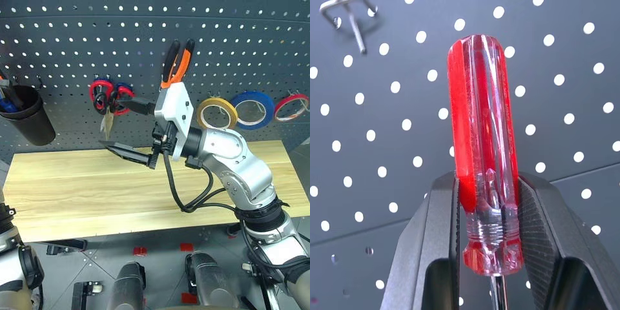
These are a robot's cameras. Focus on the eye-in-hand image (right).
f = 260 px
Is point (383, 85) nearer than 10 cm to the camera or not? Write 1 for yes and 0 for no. 0
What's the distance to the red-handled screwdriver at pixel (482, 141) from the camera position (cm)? Depth: 9.0 cm.
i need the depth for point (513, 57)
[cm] 15.1 cm or so.
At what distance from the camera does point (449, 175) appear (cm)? The depth is 9.8 cm.
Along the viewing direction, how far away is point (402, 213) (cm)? Somewhere near 16.2 cm.
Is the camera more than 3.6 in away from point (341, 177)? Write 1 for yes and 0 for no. 1
